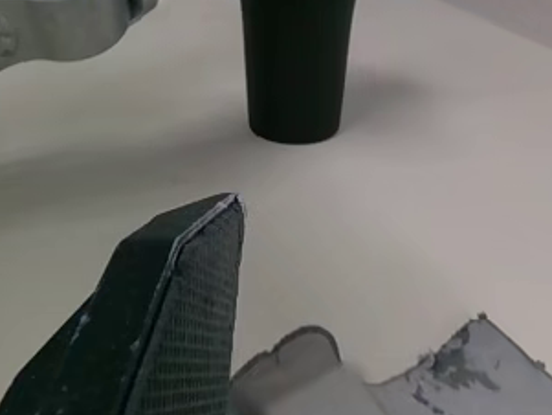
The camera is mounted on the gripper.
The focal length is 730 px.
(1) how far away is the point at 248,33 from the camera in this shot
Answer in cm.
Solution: 43.3 cm
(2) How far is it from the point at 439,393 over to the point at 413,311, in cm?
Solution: 5.1 cm
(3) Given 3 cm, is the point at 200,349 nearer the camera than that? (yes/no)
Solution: No
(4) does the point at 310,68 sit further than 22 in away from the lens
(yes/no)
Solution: No
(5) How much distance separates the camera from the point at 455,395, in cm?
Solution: 26.8 cm
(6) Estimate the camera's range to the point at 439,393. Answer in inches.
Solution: 10.6 in
